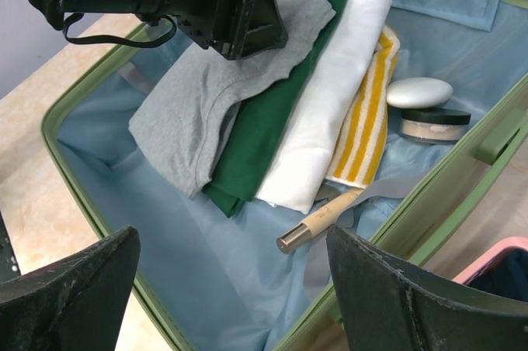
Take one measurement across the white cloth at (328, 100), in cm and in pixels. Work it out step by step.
Physical span ≈ 4.9 cm
Opposite edges: (303, 90), (348, 109)
Apparent span = √((348 − 303)² + (109 − 90)²) = 49 px
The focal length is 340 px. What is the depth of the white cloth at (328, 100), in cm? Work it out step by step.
Depth = focal length × physical span / apparent span = 340 × 4.9 / 49 = 34.0 cm
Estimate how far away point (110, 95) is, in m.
0.467
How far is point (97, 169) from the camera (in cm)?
46.6
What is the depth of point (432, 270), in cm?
31.2
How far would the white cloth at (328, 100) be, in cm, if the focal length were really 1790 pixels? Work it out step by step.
Depth = focal length × physical span / apparent span = 1790 × 4.9 / 49 = 179.0 cm
